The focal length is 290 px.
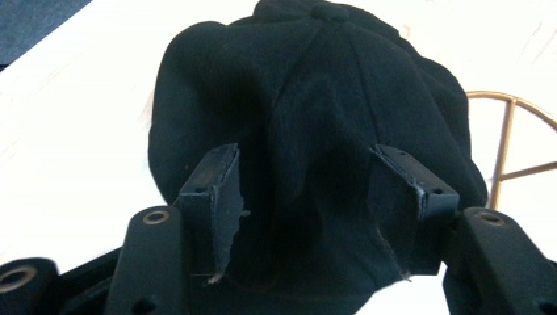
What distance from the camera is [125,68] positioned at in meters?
0.267

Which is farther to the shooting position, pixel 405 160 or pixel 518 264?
pixel 405 160

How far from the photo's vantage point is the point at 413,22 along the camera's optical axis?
0.913 feet

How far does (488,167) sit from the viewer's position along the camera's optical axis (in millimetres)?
241

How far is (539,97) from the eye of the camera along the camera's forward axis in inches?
10.22

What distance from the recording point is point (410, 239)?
0.079 meters

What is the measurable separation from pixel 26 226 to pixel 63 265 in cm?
4.7

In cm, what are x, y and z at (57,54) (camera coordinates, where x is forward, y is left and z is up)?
(27.1, 21.2, 9.9)

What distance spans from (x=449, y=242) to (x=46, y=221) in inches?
11.21

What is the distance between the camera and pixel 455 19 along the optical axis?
28.0 centimetres

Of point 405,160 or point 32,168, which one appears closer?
point 405,160

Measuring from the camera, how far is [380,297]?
0.712ft

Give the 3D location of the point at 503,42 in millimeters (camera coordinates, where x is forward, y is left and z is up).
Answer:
(274, -218, 112)

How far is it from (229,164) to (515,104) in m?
0.287

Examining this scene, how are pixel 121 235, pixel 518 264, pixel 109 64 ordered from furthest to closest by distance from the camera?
pixel 109 64 > pixel 121 235 > pixel 518 264

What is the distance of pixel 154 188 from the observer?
238 mm

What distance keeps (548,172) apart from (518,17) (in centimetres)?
15.8

